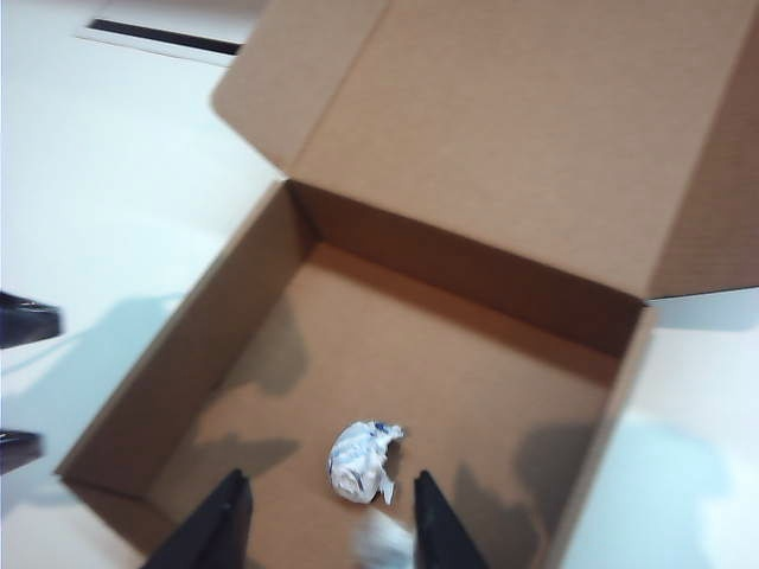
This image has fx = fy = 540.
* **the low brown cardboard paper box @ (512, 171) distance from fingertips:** 204 millimetres
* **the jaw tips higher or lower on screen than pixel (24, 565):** higher
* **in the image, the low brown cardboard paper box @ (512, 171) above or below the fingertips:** above
